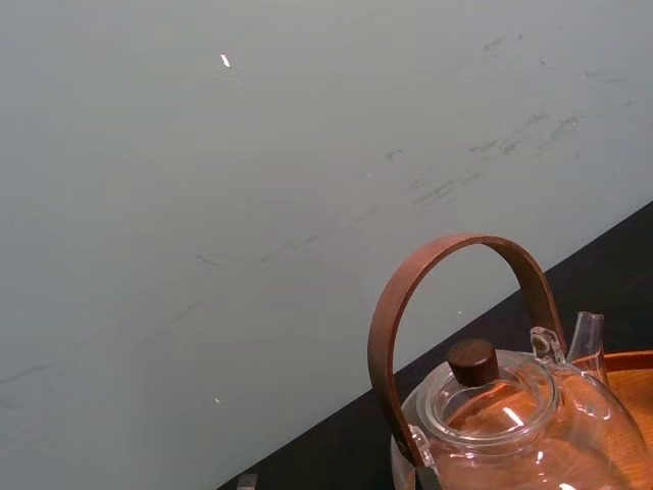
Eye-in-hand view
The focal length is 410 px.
Seen from the camera, which is farther off, point 170,234 or point 489,410?

point 170,234

What's the camera's distance to point 257,178 in centimetres? A rough figure will do.

39

So how far away from us is point 490,17 in this picture in centimetres? A rough figure will do.

41

How far does point 490,17 sit from point 489,410 in centimetres? A rough figure will do.

39

